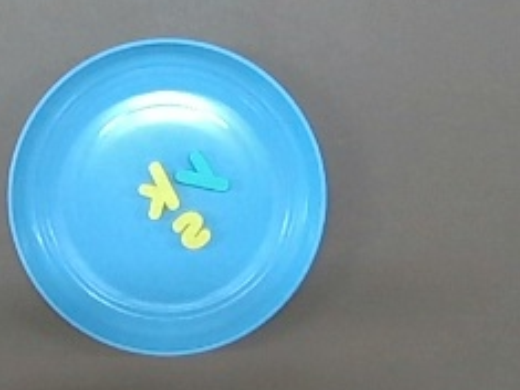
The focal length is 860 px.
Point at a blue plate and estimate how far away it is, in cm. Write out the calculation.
Location: (102, 280)
Edges: (54, 84), (278, 308)
Apparent span = √((278 − 54)² + (308 − 84)²) = 317 px
Real span ≈ 19.8 cm
Distance = focal length × real span / apparent span = 860 × 19.8 / 317 = 53.7 cm
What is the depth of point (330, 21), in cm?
55.3
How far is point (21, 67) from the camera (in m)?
0.550
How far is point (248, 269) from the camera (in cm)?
55.2
